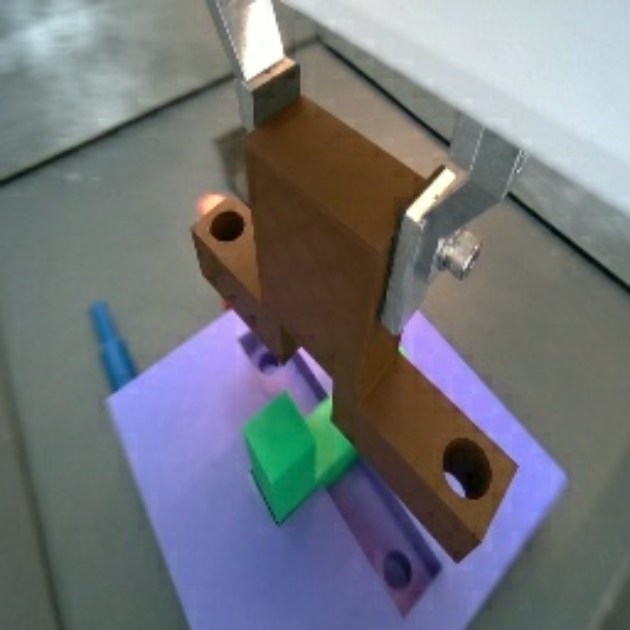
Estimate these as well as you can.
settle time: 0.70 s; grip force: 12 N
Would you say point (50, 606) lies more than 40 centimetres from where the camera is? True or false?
False

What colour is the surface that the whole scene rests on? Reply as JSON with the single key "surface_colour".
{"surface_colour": "grey"}

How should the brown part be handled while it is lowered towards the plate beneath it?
Keep a firm grip on its upright middle section and line it up with the slot before lowering it gently.

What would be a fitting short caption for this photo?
Gripper assembling coloured blocks

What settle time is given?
The settle time is 0.70 s.

